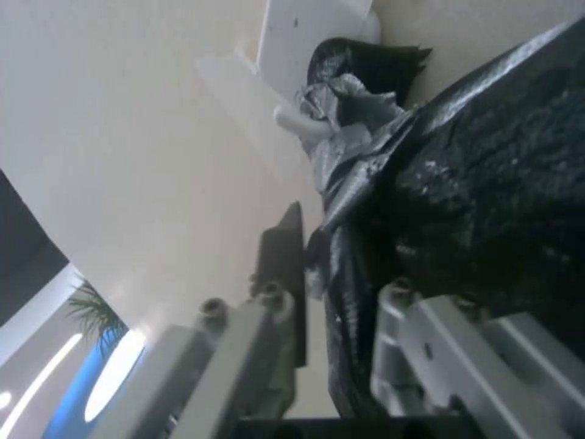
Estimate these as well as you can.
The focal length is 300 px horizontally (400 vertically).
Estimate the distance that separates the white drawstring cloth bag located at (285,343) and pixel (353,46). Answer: There isn't a white drawstring cloth bag in this view.
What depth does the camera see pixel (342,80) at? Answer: About 117 mm from the camera.
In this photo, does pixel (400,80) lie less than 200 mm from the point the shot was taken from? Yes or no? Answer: Yes
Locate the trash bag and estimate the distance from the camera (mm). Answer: (345,286), 107 mm
